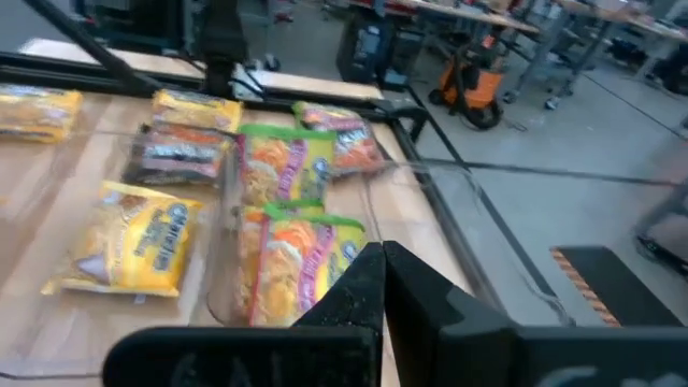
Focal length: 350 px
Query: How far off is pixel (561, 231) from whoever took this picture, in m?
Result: 2.085
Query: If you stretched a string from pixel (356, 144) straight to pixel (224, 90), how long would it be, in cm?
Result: 27.5
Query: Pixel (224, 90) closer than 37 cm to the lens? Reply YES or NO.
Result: NO.
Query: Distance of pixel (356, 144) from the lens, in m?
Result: 0.609
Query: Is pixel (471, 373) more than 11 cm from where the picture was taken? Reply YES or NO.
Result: NO.
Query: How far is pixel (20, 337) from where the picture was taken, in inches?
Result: 12.3
